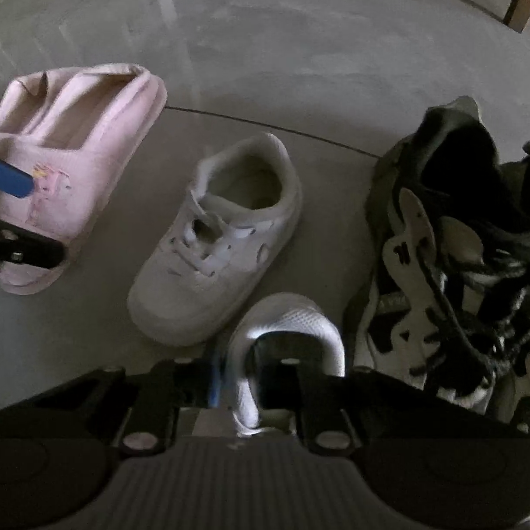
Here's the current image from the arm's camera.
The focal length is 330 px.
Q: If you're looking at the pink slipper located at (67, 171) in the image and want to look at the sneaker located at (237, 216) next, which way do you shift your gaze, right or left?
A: right
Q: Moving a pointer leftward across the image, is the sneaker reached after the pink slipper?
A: no
